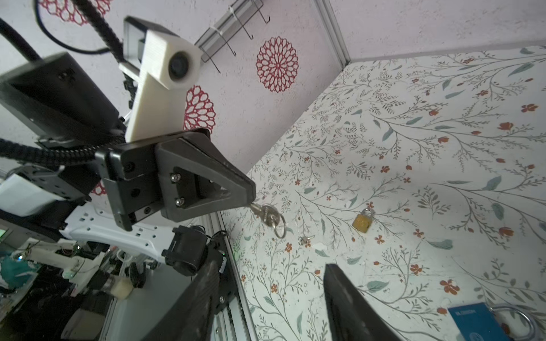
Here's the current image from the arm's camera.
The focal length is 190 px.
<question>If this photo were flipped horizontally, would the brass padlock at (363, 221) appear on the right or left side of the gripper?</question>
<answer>Left</answer>
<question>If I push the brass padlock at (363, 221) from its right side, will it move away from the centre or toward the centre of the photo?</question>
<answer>Toward the centre</answer>
